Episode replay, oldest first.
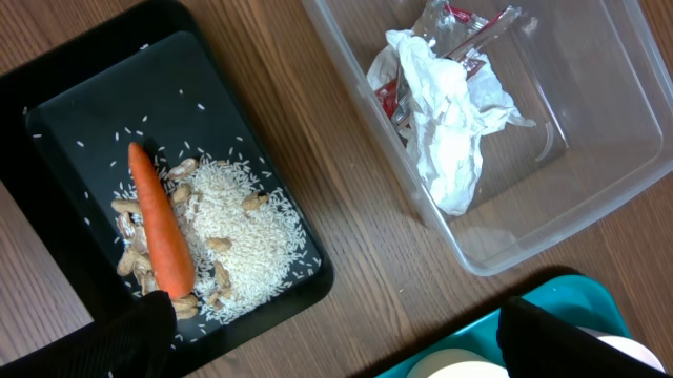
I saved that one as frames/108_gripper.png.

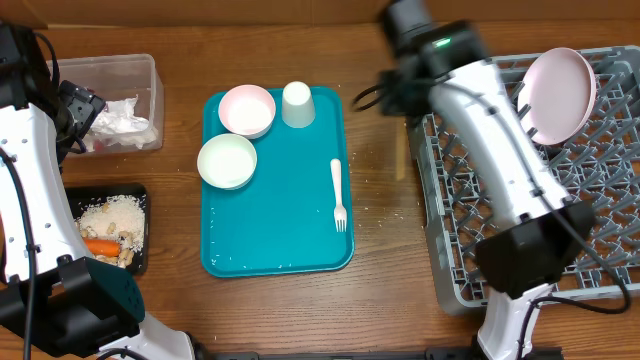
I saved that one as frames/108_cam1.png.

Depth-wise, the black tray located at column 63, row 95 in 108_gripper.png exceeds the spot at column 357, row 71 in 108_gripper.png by 77 millimetres.
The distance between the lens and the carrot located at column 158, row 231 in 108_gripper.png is 278 millimetres.
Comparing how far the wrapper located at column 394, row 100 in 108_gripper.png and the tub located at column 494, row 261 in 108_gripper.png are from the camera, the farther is the wrapper.
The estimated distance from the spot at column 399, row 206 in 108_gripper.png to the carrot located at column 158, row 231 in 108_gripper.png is 209 millimetres.
